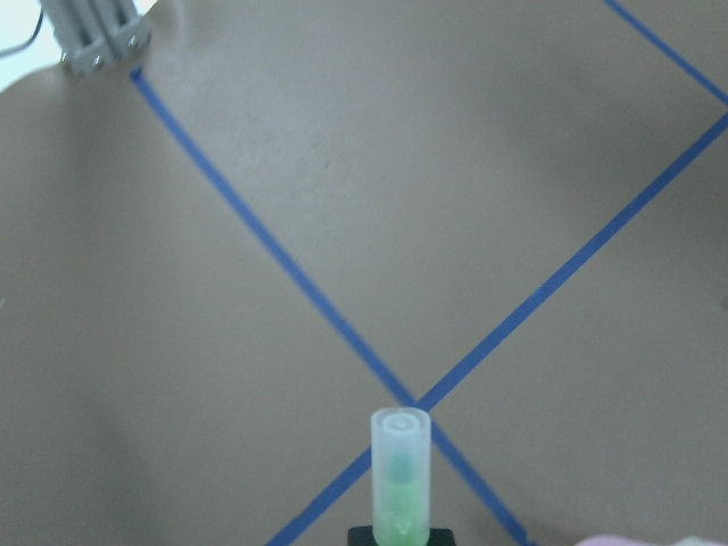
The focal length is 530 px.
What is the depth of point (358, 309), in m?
0.38
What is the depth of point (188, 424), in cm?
34.4
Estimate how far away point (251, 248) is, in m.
0.38
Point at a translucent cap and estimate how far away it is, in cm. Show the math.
Pixel: (400, 429)
Edge pixels: (372, 476), (429, 476)
Span in the image = 429 - 372 = 57 px
Real span ≈ 1.6 cm
Distance = focal length * real span / span in the image = 530 * 1.6 / 57 = 14.9 cm
